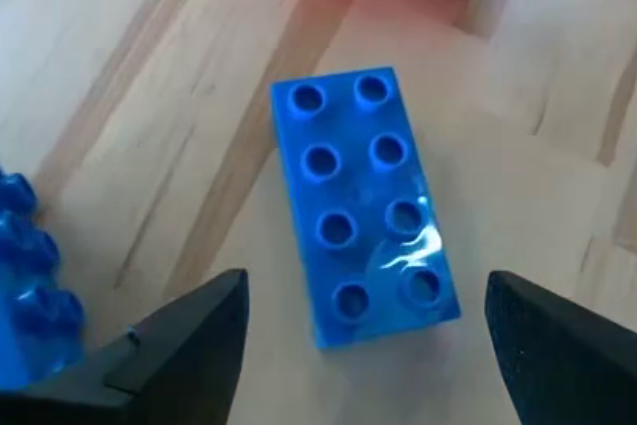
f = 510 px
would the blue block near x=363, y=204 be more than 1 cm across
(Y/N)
Y

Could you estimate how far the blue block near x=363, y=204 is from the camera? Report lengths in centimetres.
11.4 cm

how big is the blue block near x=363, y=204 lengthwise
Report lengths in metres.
0.062 m

